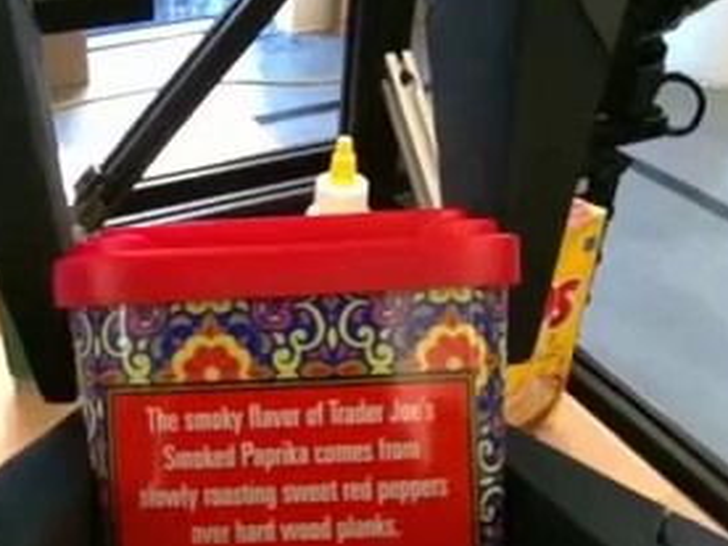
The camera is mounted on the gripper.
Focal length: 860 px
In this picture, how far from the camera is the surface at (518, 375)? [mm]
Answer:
410 mm
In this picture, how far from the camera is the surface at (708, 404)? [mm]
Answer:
1834 mm
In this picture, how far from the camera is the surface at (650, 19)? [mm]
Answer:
701 mm
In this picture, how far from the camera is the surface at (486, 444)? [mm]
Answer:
83 mm
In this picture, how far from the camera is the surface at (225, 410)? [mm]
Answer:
78 mm
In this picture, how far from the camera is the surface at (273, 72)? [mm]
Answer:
2894 mm
